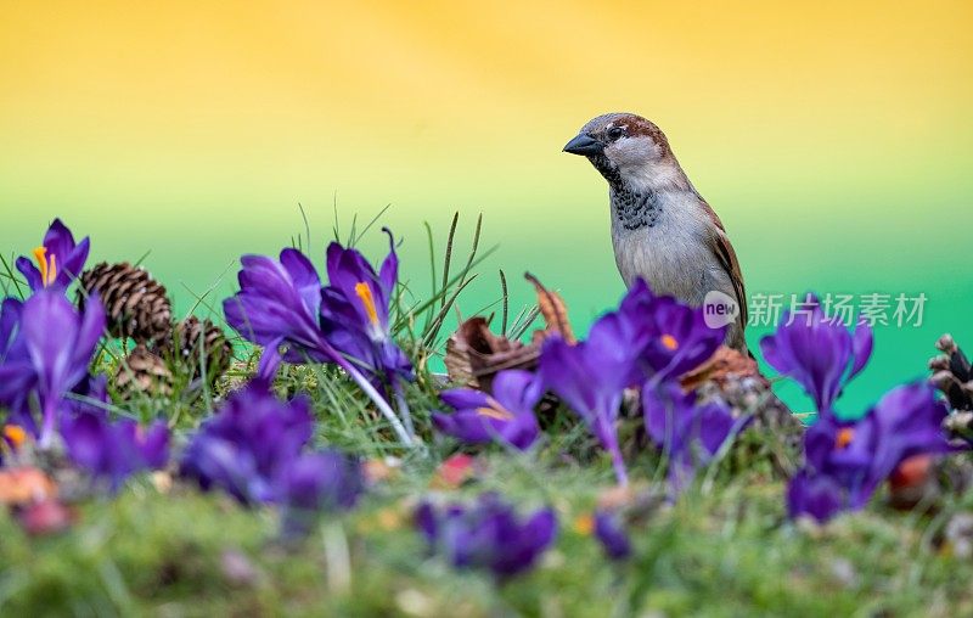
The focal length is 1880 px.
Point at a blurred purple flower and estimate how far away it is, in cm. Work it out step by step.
Pixel: (595, 378)
Edges: (591, 326), (619, 483)
Size in pixels = sqrt((619 - 591)^2 + (483 - 326)^2) = 159 px
Actual size: about 5.7 cm
Depth = focal length * actual size / size in pixels = 1880 * 5.7 / 159 = 67.4 cm
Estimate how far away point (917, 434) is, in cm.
66.4
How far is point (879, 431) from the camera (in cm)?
66.6
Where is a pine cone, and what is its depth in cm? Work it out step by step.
Pixel: (129, 301)
Edges: (86, 270), (169, 332)
Size in pixels = sqrt((169 - 86)^2 + (332 - 270)^2) = 104 px
Actual size: about 4.4 cm
Depth = focal length * actual size / size in pixels = 1880 * 4.4 / 104 = 79.5 cm
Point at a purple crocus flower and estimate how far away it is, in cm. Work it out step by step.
Pixel: (291, 320)
Edges: (242, 259), (410, 444)
Size in pixels = sqrt((410 - 242)^2 + (444 - 259)^2) = 250 px
Actual size: about 10.1 cm
Depth = focal length * actual size / size in pixels = 1880 * 10.1 / 250 = 76.0 cm
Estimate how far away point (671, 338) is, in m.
0.697
